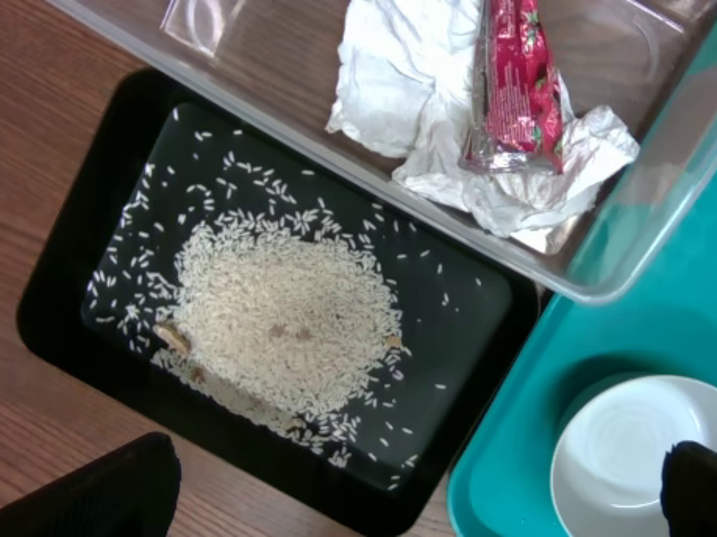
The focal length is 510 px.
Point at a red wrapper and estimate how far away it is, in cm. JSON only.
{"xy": [517, 124], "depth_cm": 25.7}
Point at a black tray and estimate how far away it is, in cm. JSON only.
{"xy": [378, 512], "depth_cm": 32.8}
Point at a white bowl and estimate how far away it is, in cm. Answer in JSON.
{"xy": [659, 411], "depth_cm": 32.2}
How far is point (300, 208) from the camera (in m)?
0.318
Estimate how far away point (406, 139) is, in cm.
29.6
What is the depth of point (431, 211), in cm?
25.5
